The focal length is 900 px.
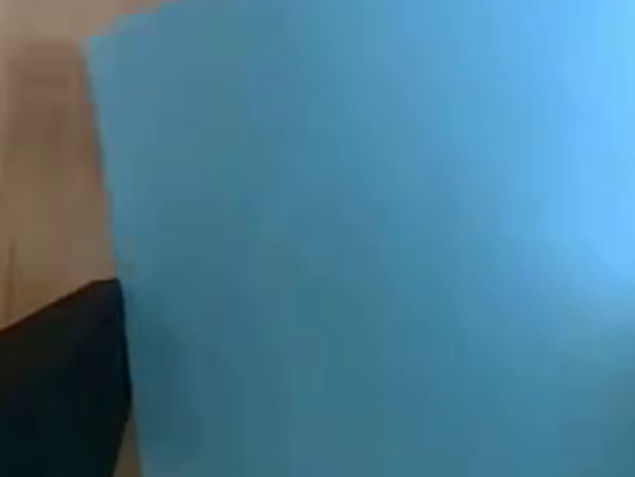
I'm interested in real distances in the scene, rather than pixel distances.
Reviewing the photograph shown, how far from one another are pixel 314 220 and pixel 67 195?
38 mm

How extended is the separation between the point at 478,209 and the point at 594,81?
0.056 ft

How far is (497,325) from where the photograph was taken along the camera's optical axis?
0.275ft

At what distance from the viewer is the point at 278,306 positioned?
87mm

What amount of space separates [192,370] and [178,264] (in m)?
0.011

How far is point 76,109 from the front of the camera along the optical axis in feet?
0.360

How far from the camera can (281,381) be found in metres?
0.088

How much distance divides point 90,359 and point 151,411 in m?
0.010

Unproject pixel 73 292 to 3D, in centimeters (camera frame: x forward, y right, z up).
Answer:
(10.3, -2.7, -0.6)

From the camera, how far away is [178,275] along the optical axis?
0.306 feet

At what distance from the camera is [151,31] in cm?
9.1

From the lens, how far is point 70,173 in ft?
0.357

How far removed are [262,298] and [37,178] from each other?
0.123 feet

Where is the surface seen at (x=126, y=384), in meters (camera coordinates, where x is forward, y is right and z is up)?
(0.105, -0.022, -0.016)

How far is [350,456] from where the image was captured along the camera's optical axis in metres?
0.087

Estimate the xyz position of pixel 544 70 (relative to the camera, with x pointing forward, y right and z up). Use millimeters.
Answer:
(82, 21, 16)

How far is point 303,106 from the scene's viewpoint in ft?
0.274

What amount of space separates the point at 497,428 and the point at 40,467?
0.042 metres
